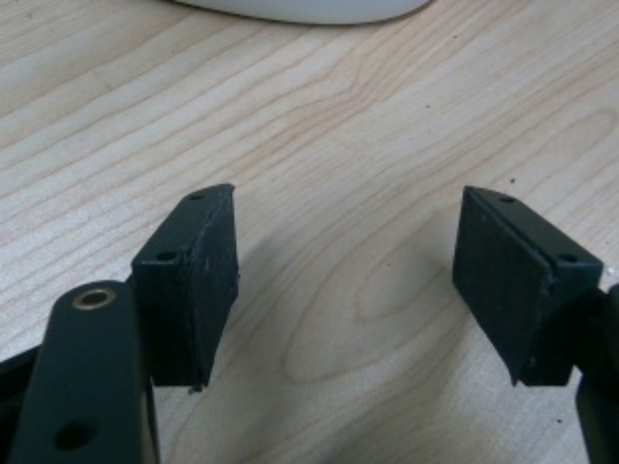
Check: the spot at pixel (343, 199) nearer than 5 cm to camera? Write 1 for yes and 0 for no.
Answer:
0
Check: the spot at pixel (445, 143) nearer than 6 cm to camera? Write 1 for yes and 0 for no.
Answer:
0
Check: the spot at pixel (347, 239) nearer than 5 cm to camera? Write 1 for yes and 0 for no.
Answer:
0
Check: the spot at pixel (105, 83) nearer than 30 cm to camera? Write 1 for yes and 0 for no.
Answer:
1
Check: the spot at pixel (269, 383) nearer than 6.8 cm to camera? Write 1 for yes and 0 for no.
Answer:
0
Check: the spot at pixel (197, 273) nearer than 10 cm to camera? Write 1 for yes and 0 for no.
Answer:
1
